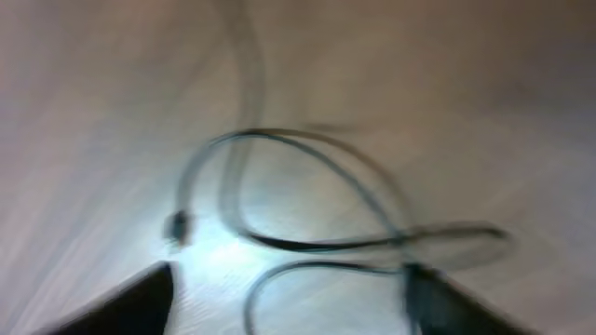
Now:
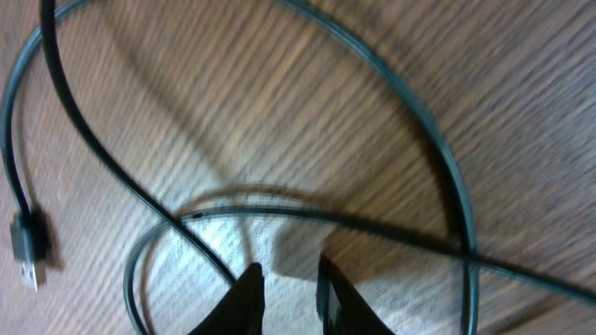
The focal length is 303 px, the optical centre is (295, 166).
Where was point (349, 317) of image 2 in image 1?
on the gripper
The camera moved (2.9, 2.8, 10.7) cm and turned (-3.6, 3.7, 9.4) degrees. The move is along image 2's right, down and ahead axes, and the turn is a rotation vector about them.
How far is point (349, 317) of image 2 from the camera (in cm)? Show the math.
In image 1: it moves with the camera, so can't triangulate
Depth by eye ≈ 6.1 cm
